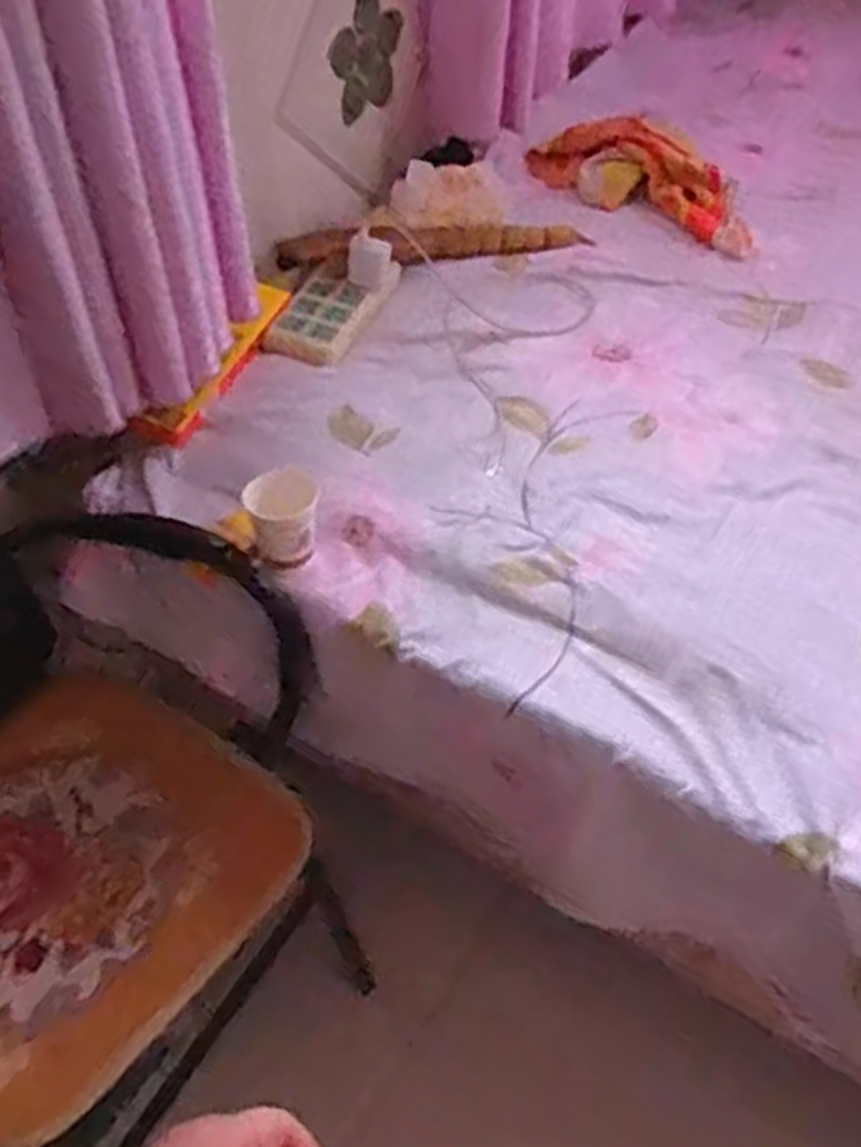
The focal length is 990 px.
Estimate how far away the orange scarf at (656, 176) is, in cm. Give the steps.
Edge pixels: (525, 154), (752, 237)
True size: about 35.8 cm
Size in the image = sqrt((752 - 525)^2 + (237 - 154)^2) = 242 px
Distance from the camera = focal length * true size / size in the image = 990 * 35.8 / 242 = 146.5 cm
